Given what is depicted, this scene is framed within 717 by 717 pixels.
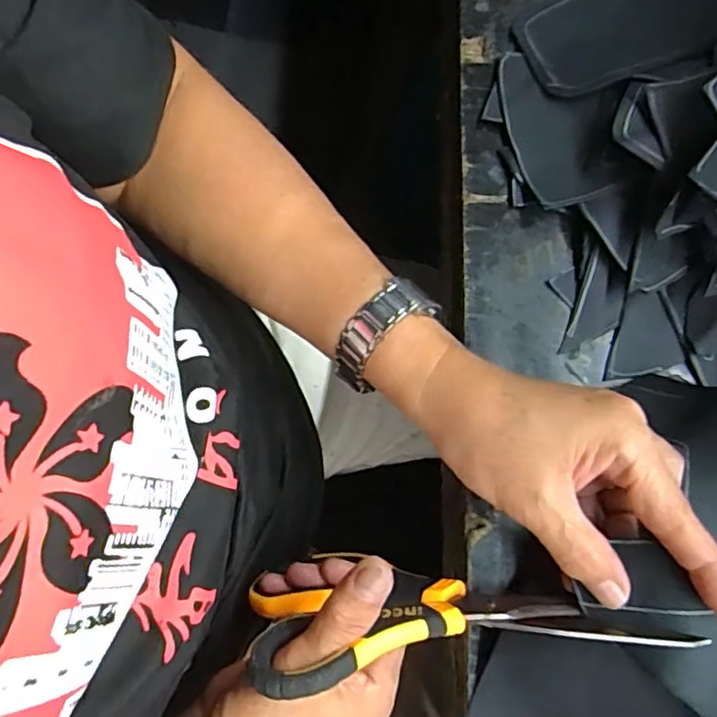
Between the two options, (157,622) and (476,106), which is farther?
(476,106)

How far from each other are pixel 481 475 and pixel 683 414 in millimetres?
98

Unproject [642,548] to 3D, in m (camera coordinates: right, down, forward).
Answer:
(0.120, 0.081, 0.256)

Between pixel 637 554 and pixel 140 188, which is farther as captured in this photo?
pixel 140 188

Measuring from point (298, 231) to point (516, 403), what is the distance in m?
0.127

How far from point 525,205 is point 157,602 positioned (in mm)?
256

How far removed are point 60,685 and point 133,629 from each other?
0.151ft

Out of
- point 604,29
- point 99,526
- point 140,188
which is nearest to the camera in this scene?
point 99,526

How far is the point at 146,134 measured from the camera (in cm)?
27.1

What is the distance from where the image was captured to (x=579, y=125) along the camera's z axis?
0.321 m

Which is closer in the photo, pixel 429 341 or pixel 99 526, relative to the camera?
pixel 99 526

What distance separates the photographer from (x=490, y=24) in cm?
34.8

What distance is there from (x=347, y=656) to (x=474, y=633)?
0.071 meters

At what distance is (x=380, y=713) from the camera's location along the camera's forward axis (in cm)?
27.7

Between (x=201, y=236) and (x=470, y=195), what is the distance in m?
0.141

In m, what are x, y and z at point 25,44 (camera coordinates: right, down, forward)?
(-0.108, -0.101, 0.206)

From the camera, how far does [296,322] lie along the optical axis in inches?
11.72

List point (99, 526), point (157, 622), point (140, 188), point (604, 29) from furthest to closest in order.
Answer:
point (604, 29) → point (140, 188) → point (157, 622) → point (99, 526)

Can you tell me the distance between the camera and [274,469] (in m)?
0.337

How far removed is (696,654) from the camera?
238 mm

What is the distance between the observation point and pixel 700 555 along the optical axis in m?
0.234

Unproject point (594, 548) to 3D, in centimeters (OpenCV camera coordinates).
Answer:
(9.4, 7.6, 24.3)

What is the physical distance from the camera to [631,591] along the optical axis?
25.3 cm
